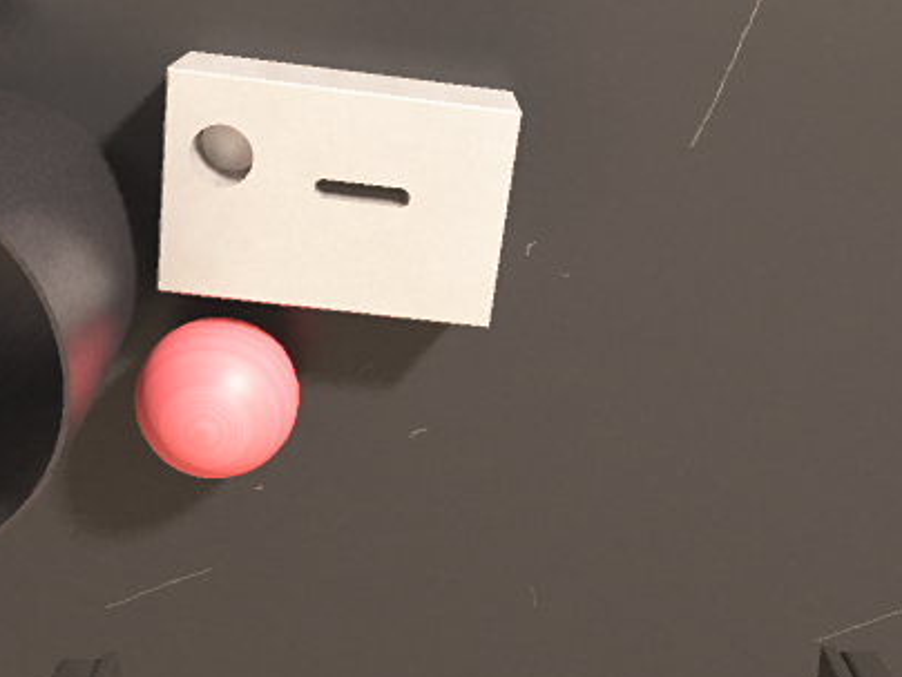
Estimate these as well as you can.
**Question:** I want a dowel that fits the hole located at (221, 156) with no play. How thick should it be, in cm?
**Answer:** 1.4 centimeters.

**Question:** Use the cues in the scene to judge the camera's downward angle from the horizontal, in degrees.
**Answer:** 68°.

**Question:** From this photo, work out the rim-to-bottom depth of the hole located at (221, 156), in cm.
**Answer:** 1.6 centimeters.

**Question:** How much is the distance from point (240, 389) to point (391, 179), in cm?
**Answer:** 6.1 centimeters.

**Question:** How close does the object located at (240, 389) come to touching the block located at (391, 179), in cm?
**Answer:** 0.9 centimeters.

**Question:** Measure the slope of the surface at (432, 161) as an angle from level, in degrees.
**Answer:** 0°.

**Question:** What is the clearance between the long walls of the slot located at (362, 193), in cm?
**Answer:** 0.5 centimeters.

